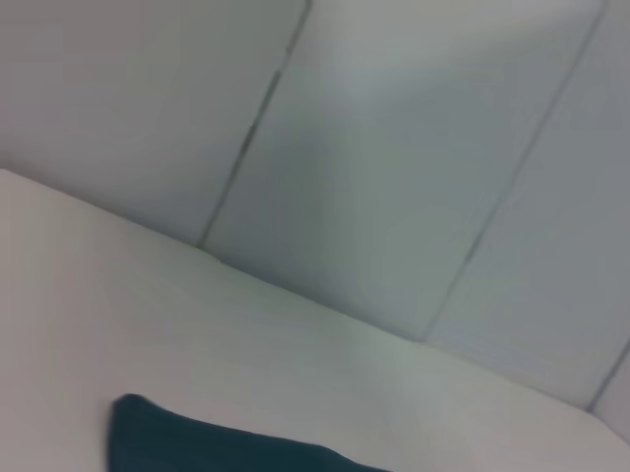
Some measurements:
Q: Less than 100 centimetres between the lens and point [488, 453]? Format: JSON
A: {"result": true}
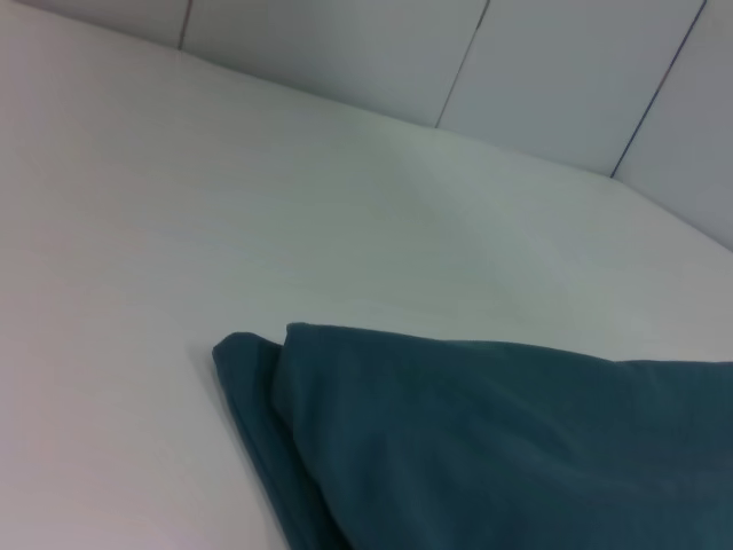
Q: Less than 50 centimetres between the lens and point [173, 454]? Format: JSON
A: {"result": true}
